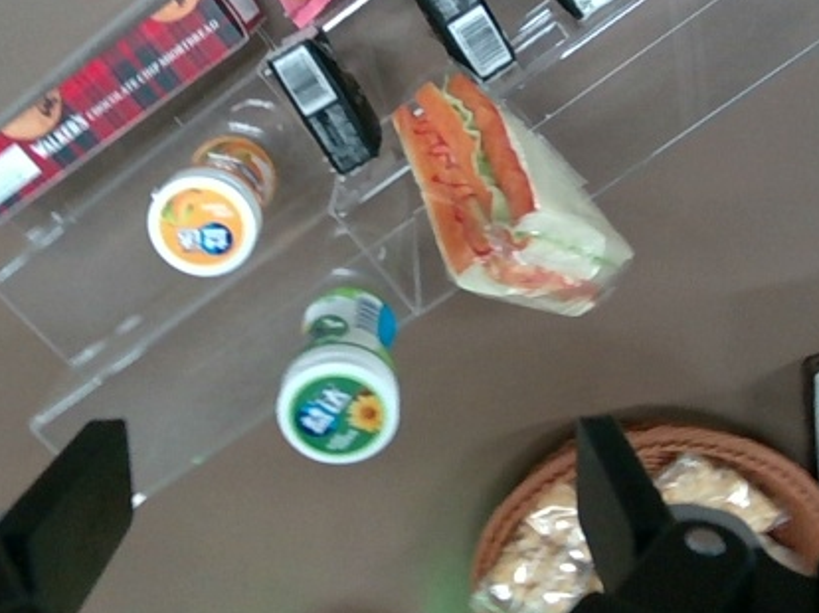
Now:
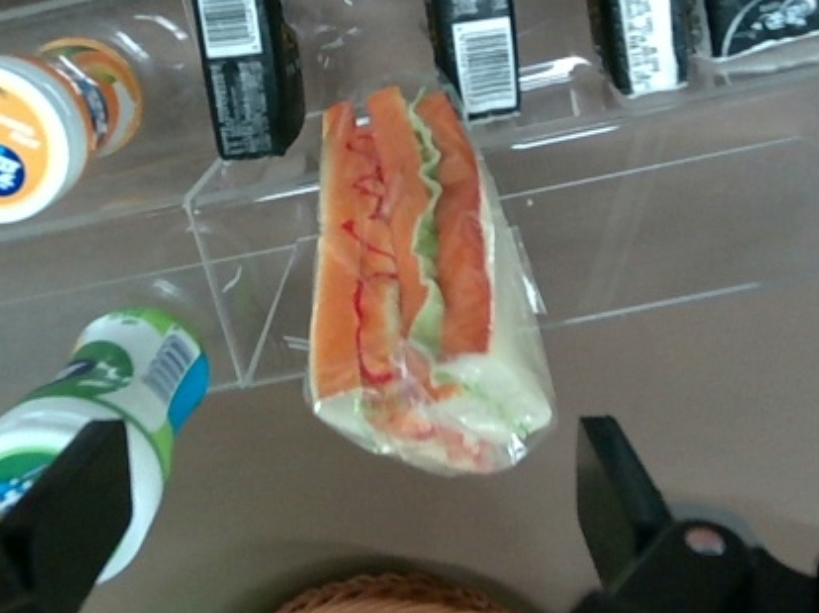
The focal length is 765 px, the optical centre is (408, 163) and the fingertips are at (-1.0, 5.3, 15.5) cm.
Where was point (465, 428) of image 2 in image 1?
[554, 264]
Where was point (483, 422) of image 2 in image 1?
[562, 256]
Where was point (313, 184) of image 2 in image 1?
[405, 165]
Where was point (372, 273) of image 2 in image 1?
[460, 198]
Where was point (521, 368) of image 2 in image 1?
[565, 214]
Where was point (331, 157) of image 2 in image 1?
[408, 142]
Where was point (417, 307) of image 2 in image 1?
[490, 203]
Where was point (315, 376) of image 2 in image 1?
[450, 265]
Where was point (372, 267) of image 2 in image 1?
[459, 195]
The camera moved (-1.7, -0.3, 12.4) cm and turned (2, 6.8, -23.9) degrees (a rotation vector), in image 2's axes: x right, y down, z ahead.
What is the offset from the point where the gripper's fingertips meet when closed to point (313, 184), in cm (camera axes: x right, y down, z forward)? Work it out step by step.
Match in image 1: (405, 165)
Lens distortion: small, but the point shifts too little to triangulate reliably
Depth by eye: about 27.8 cm
Right of the camera = (x - centre x) * depth / focal length = (313 - 408) * 27.8 / 765 = -3.5 cm
Down from the camera = (y - centre y) * depth / focal length = (184 - 163) * 27.8 / 765 = 0.8 cm
Offset = (right, down, depth) - fingertips = (-3.5, 0.8, 27.8) - (-1.0, 5.3, 15.5) = (-2.5, -4.5, 12.3) cm
If I closed now, would that point be between the fingertips? no
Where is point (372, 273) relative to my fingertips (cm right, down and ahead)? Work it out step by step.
Match in image 1: (460, 198)
Lens distortion: small
With the camera's turn undone = (460, 198) rotated by (-2, -6.8, 23.9) degrees = (348, 224)
Disparity in y = 224 - 273 = -49 px
Pixels from centre = 224 - 163 = 61 px
Depth = (focal length * move down - pixels from centre * move ahead) / disparity = (765 * (-0.3) - 61 * 12.4) / (-49) = (-229.5 - 756.4) / (-49) = -985.9 / (-49) = 20.1 cm
Right of the camera = (x - centre x) * depth / focal length = (372 - 408) * 20.1 / 765 = -0.9 cm
Down from the camera = (y - centre y) * depth / focal length = (273 - 163) * 20.1 / 765 = 2.9 cm
Offset = (right, down, depth) - fingertips = (-0.9, 2.9, 20.1) - (-1.0, 5.3, 15.5) = (0.1, -2.4, 4.6) cm
If I closed now, would that point be between the fingertips? no
